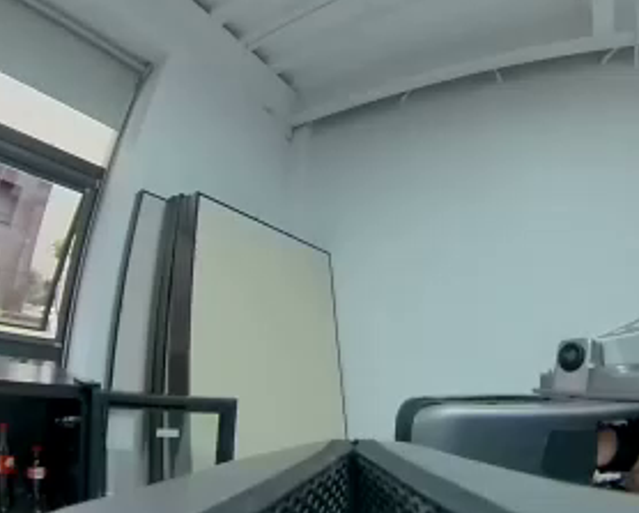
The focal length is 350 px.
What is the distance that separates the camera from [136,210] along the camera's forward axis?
1.435 meters

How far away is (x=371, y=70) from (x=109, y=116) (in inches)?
59.99

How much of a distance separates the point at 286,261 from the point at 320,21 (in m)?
1.350

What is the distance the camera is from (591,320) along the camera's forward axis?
1.168 m

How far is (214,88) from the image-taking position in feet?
6.272

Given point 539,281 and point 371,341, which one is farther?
point 371,341

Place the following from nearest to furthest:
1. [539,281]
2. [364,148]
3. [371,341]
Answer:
[539,281], [371,341], [364,148]

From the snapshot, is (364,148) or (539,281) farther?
(364,148)

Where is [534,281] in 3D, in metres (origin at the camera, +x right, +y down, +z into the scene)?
(0.937, 0.101, 1.348)

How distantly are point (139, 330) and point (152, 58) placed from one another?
1442 millimetres

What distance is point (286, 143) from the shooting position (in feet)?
7.807

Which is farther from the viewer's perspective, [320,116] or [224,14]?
[320,116]

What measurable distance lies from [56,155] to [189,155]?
649mm

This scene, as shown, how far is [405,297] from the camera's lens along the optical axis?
1.679 m

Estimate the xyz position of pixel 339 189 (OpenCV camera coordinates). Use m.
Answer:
(0.117, -0.413, 2.125)

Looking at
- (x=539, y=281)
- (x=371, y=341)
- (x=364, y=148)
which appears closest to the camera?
(x=539, y=281)

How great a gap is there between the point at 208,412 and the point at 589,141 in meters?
1.922

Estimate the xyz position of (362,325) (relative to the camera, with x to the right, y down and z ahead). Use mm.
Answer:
(219, 360, 1770)

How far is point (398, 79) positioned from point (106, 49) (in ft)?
5.288

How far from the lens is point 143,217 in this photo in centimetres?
143.5

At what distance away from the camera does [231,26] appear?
1845 mm

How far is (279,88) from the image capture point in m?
2.250

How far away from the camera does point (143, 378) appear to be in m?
1.256
